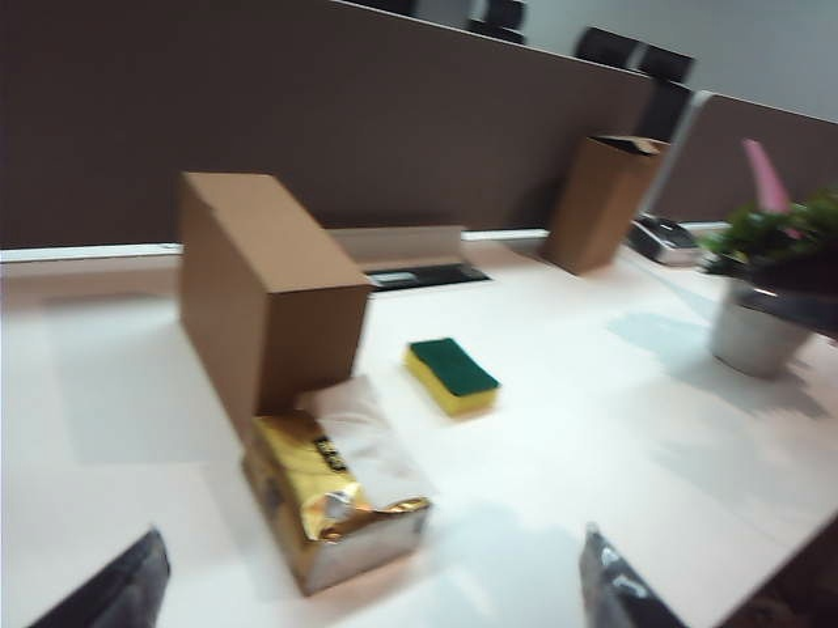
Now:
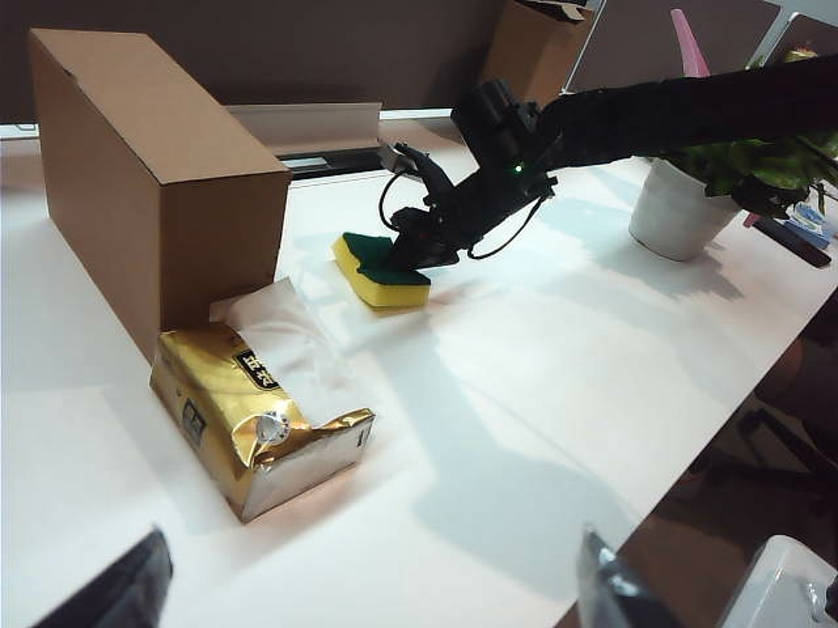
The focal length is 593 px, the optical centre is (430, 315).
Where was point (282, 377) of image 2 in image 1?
[351, 462]
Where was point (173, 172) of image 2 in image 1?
[280, 283]
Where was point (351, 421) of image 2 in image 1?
[409, 507]
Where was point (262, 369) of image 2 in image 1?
[334, 453]
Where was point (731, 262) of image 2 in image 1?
[816, 380]
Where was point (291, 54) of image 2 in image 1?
[387, 186]
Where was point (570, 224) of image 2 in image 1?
[644, 337]
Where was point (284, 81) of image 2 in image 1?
[380, 208]
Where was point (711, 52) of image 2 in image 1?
[798, 176]
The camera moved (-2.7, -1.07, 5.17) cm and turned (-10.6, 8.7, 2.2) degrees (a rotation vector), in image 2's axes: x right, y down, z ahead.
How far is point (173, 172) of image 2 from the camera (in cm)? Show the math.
Same point in image 1: (280, 283)
Lens distortion: small
With the camera's turn undone = (280, 283) rotated by (10.6, -8.7, -2.2) degrees = (170, 174)
Shift in x = 170 - 173 = -3 px, too small to triangulate
Depth by eye ≈ 36.7 cm
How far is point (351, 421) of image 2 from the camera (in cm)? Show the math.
Same point in image 1: (409, 507)
Lens distortion: small
With the camera's turn undone = (409, 507) rotated by (10.6, -8.7, -2.2) degrees = (325, 396)
Shift in x = 325 - 351 = -26 px
Pixels from centre = 325 - 430 = -105 px
Depth = (focal length · move right - pixels from centre · move ahead) / shift = (593 · (-2.7) - (-105) · 5.17) / (-26) = (-1601.1 - (-542.85)) / (-26) = -1058.25 / (-26) = 40.7 cm
